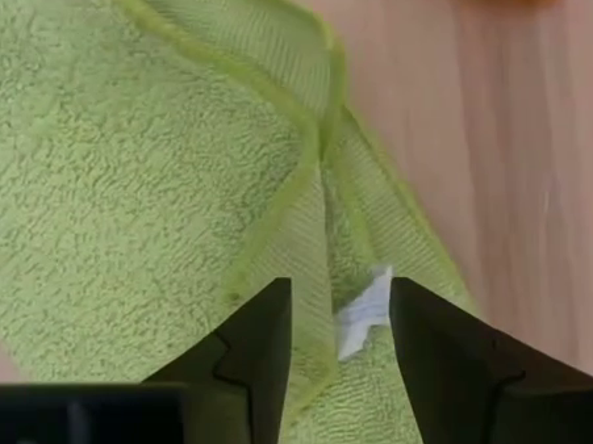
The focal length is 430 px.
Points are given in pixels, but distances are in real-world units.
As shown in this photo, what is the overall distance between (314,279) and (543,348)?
0.08m

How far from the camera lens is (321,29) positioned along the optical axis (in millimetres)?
143

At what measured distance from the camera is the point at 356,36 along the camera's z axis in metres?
0.14

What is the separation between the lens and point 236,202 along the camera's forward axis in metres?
0.14

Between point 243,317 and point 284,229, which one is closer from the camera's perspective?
point 243,317

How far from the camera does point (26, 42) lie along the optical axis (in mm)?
150

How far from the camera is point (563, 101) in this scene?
0.14 m

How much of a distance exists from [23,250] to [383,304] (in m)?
0.13

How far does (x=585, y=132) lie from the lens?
13.6cm

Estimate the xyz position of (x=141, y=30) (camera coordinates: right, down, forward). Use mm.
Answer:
(-52, -64, 144)

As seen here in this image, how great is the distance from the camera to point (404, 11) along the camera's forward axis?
14.1 centimetres

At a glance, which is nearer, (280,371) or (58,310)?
(280,371)

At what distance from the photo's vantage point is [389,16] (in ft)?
0.46

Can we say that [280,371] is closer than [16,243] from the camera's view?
Yes

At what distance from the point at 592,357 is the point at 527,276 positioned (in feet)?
0.12

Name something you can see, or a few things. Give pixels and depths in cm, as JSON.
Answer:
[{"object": "white tag", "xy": [364, 314], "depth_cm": 13.9}]

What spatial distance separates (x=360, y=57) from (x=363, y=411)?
12.0 cm

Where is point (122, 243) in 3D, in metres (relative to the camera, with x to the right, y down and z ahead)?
(-0.061, 0.008, 0.152)
